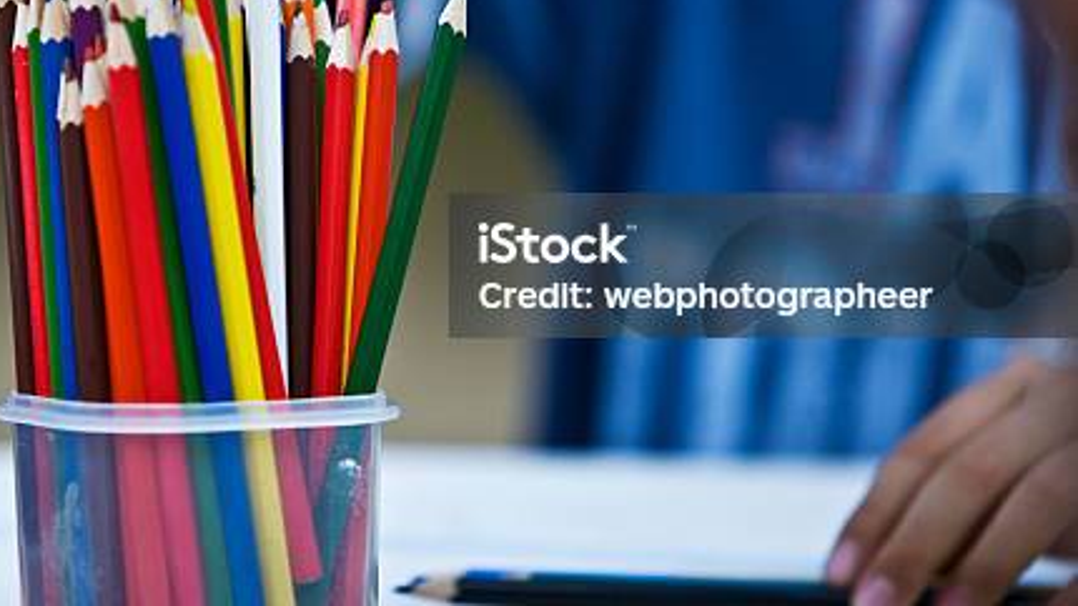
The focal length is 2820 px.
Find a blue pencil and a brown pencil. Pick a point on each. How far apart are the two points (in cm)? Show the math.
Blue pencil: pixel (56, 201), depth ≈ 59.2 cm
Brown pencil: pixel (11, 174), depth ≈ 60.9 cm
Gap in the image plane ≈ 1.2 cm
Depth gap = 60.9 - 59.2 = 1.7 cm
Straight-line distance = sqrt(gap in the image plane^2 + depth gap^2) = sqrt(1.2^2 + 1.7^2) = 2.1 cm
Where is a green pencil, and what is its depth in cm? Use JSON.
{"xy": [43, 156], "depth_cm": 59.6}
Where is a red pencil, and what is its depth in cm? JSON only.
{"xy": [251, 251], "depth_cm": 58.8}
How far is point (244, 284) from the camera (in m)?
0.583
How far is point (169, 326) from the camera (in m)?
0.582
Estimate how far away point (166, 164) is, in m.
0.580
